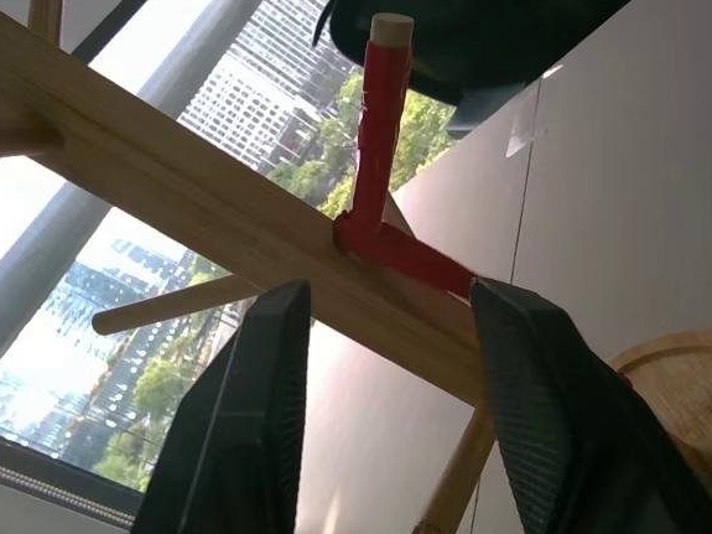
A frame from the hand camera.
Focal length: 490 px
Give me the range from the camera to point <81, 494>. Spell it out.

Seventy-six centimetres.

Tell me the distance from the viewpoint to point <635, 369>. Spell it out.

Twenty-three centimetres.

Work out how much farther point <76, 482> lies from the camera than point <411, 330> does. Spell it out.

Sixty-one centimetres.

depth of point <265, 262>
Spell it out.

Fourteen centimetres.

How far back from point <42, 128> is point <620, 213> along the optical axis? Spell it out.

Nineteen centimetres.

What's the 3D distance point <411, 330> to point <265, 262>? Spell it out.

Five centimetres.

